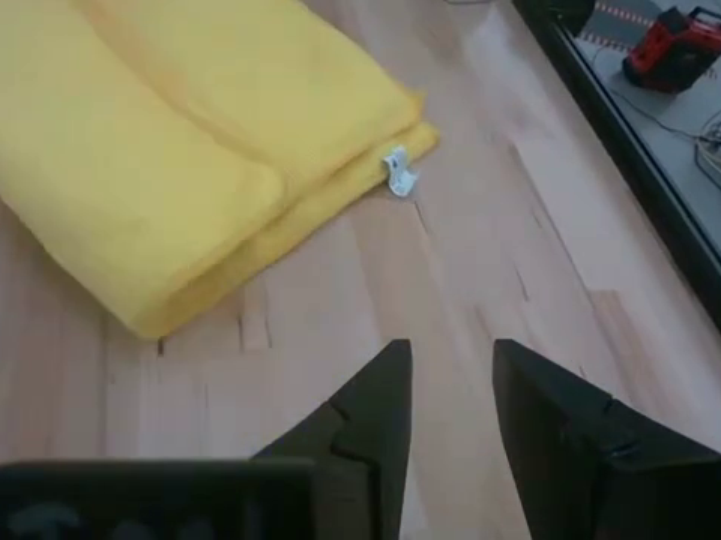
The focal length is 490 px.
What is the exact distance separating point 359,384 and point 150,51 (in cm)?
23.4

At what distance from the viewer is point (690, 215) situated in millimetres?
310

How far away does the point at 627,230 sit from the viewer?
12.06 inches

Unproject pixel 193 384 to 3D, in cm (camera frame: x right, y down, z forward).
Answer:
(-5.5, 3.8, 16.7)

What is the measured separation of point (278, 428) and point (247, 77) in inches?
7.11

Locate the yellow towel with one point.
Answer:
[149, 165]

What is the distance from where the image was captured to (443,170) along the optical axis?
0.909 feet

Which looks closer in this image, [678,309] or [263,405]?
[263,405]

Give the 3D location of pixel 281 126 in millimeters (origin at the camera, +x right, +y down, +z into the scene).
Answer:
(-38, -70, 244)

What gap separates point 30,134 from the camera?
0.601ft

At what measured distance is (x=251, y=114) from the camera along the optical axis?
0.797 feet

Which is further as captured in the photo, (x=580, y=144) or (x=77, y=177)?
(x=580, y=144)

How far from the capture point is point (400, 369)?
0.087m

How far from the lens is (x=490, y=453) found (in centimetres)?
18.6

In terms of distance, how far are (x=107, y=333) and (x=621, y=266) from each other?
0.876ft

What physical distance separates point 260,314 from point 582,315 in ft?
0.540

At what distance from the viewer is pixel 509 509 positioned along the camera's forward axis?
175 millimetres

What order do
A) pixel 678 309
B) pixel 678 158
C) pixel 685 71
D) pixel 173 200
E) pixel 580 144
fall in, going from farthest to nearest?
pixel 685 71
pixel 678 158
pixel 580 144
pixel 678 309
pixel 173 200
